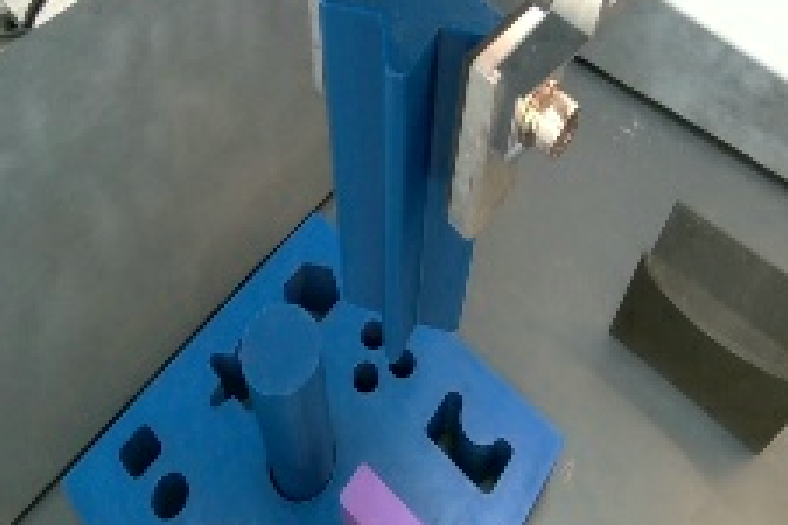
gripper aperture needed for the round blue cylinder in centimeters? Leave out the unit. Answer: 3.5
how long is the round blue cylinder actually, not in the image
In centimeters, please. Leave out the unit. Answer: 10.4
From where this photo was taken, how far away is the round blue cylinder in centimeters? Leave out the unit. Answer: 26.9
How far is the blue board at column 180, row 481 from the round blue cylinder at column 281, row 358 in centimeters? Leave out the unit. Answer: 13.6
